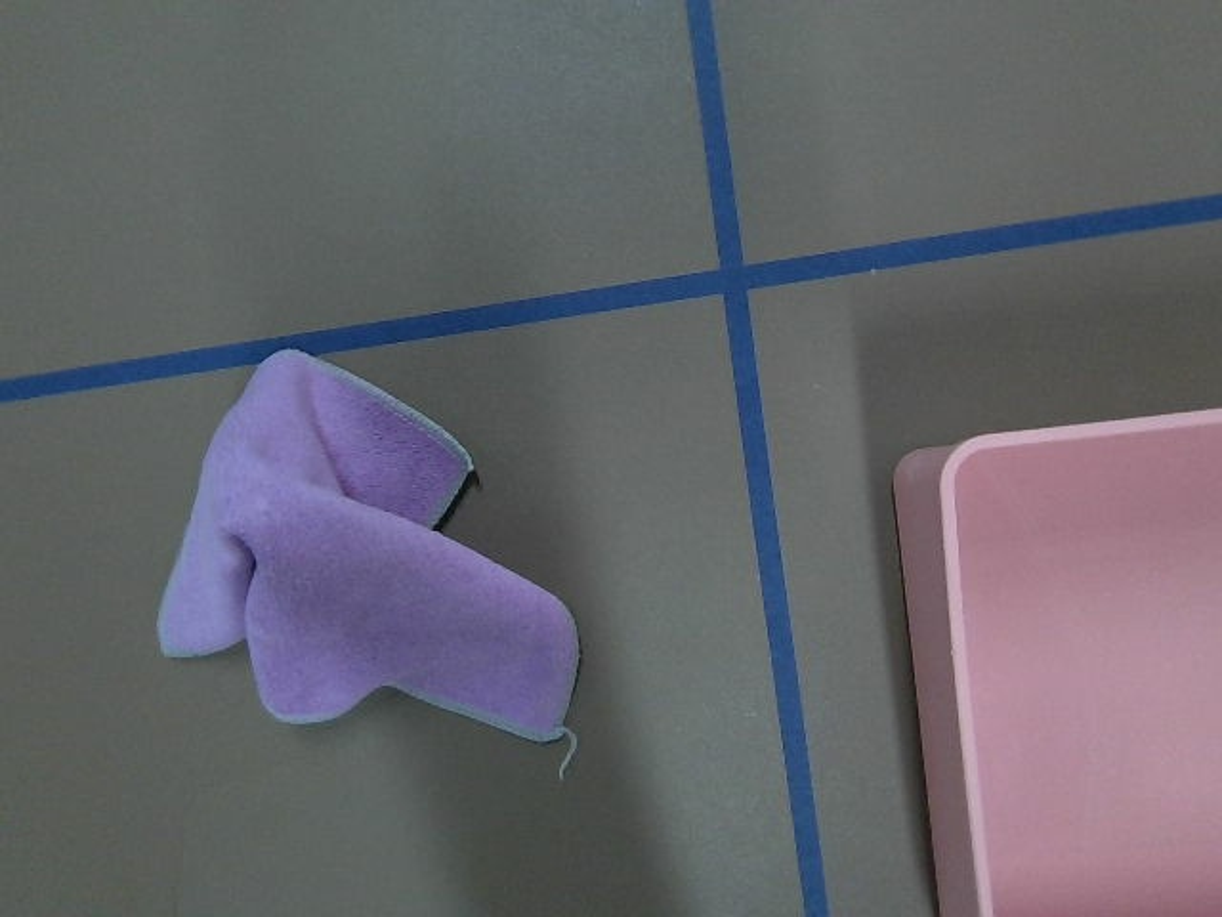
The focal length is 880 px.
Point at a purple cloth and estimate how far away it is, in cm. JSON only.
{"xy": [312, 558], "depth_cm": 30.1}
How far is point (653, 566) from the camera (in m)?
0.376
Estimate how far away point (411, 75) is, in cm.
37.5
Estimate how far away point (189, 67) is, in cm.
38.2
